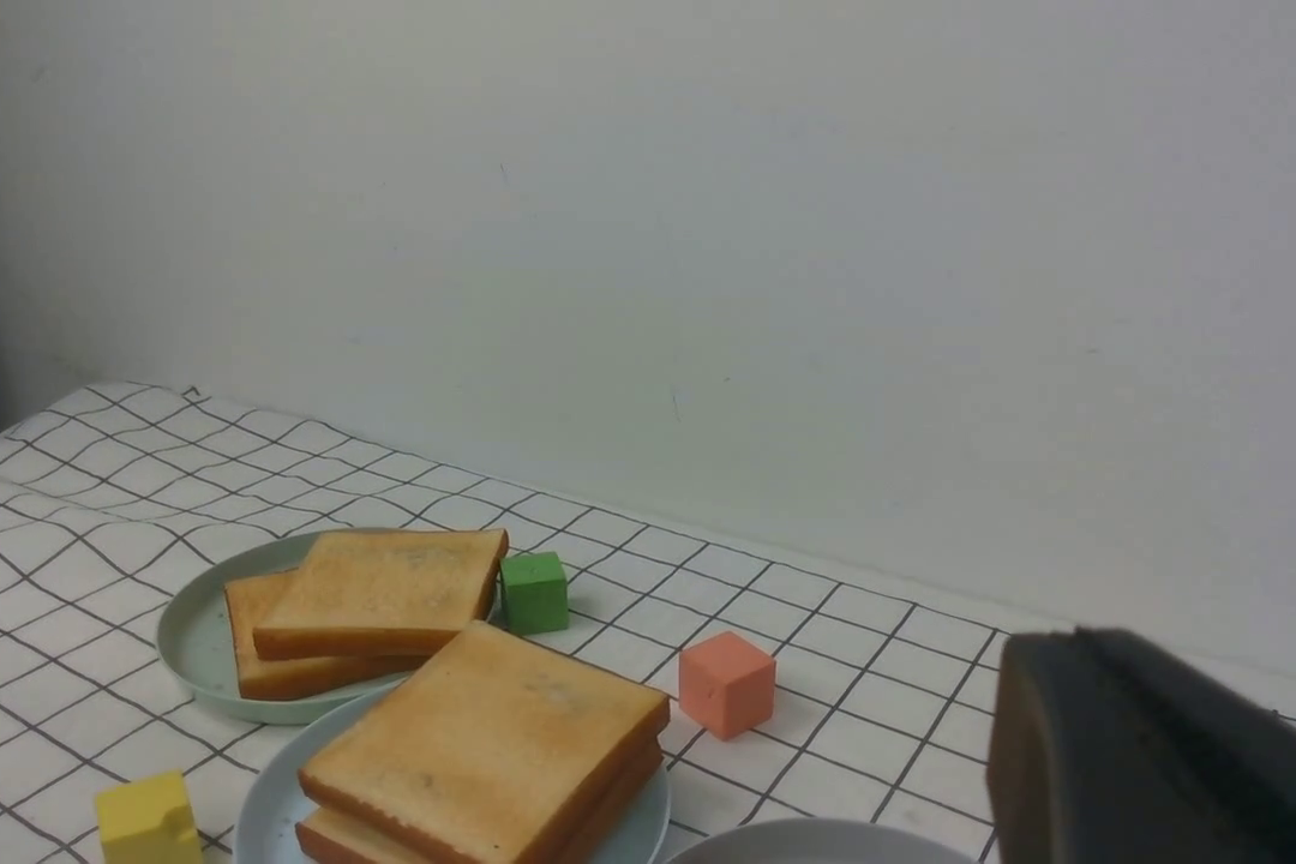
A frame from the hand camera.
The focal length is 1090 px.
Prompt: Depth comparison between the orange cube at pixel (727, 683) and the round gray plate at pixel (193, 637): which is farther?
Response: The round gray plate is further away.

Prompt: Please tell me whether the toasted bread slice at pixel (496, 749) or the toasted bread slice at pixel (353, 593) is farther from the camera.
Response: I think the toasted bread slice at pixel (353, 593).

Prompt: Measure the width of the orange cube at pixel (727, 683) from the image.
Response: Somewhere near 4.8 centimeters.

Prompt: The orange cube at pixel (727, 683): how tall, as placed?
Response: It stands 3.6 centimeters high.

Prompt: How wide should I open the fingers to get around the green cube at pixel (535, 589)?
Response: Looks like 3.6 centimeters.

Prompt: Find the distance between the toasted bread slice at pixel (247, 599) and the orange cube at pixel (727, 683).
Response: About 29.2 centimeters, straight-line.

